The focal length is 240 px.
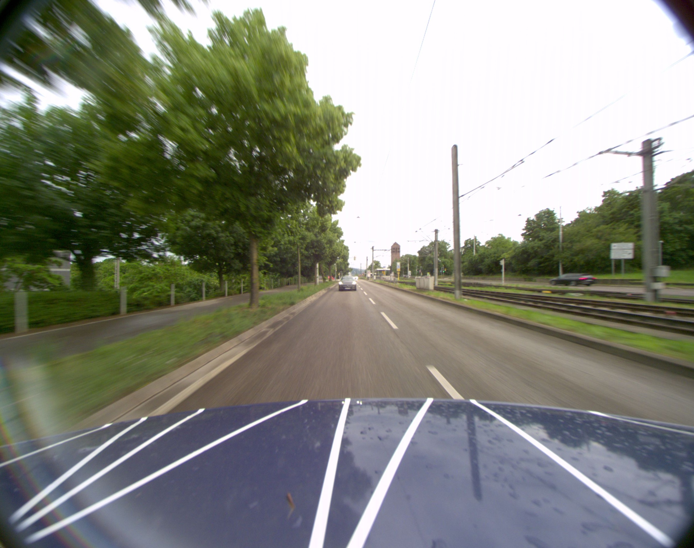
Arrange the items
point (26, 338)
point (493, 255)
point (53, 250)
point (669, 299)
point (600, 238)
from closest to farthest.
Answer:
point (26, 338), point (53, 250), point (669, 299), point (600, 238), point (493, 255)

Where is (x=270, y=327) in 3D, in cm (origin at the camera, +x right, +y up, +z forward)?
(-236, -153, 736)

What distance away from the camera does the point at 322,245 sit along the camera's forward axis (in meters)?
26.5

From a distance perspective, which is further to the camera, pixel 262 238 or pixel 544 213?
pixel 544 213

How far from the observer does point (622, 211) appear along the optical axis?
36.5 meters

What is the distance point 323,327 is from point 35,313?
808 centimetres

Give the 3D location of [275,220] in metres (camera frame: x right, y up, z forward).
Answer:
(-2.89, 2.25, 9.74)

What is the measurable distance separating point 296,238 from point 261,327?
1113 cm

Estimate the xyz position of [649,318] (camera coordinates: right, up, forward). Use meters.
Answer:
(10.66, -1.47, 8.62)

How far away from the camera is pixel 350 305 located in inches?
519

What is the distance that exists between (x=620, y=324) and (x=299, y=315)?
1046cm

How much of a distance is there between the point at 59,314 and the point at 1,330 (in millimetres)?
1177

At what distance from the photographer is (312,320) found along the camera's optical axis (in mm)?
9033

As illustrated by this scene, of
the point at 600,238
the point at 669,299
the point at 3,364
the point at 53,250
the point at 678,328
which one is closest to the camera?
the point at 3,364

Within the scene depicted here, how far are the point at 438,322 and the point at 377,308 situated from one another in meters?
3.86

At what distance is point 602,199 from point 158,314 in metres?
68.1

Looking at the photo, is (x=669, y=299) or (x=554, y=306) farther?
(x=669, y=299)

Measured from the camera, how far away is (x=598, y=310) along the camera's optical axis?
10641mm

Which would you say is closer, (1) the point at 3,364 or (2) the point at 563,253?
(1) the point at 3,364

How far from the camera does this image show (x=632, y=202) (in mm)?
35885

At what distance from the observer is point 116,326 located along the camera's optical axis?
783cm

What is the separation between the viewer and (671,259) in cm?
3650

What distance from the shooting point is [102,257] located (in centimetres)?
1130
